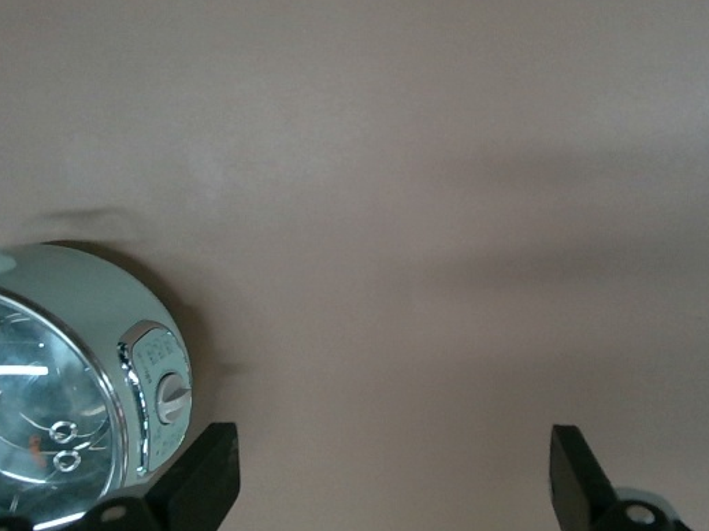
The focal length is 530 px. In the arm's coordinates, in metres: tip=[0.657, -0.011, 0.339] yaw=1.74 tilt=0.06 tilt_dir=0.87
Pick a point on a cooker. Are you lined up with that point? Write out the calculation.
Cooker: at (67, 383)
Spot straight below the gripper: (403, 271)
Offset right in the picture ≈ -0.284 m
Offset up in the picture ≈ -0.079 m
Picture right, in the arm's axes = (cos(yaw), sin(yaw)) = (cos(1.74), sin(1.74)) = (-0.168, 0.986)
Picture up, in the arm's axes = (-sin(yaw), cos(yaw)) = (-0.986, -0.168)
Move = offset right × picture right + offset up × picture up = -0.284 × (-0.168, 0.986) + (-0.079) × (-0.986, -0.168) = (0.126, -0.267) m
Goal = tip + move = (0.657, -0.011) + (0.126, -0.267) = (0.783, -0.278) m
Length of the move = √(0.126² + (-0.267)²) = 0.295 m
Lined up (within 0.02 m)? 0.295 ≥ 0.02, so no
